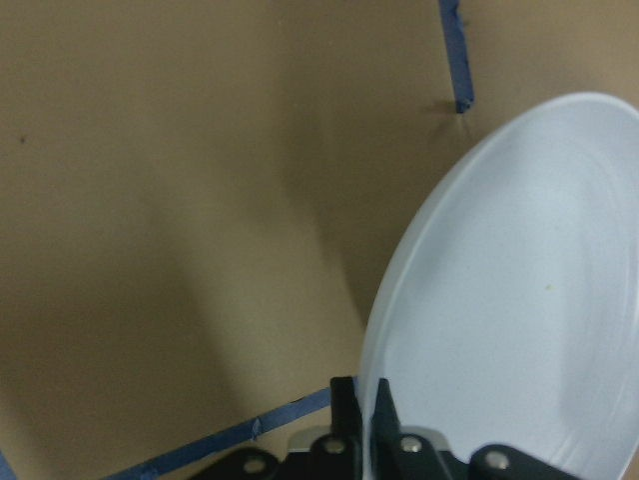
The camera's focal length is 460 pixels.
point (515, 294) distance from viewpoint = 20.6 centimeters.
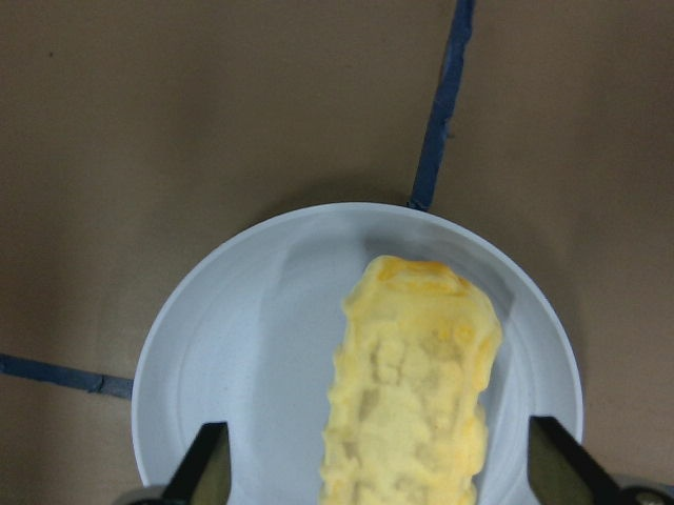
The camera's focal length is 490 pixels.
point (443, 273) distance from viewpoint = 19.7 centimeters.
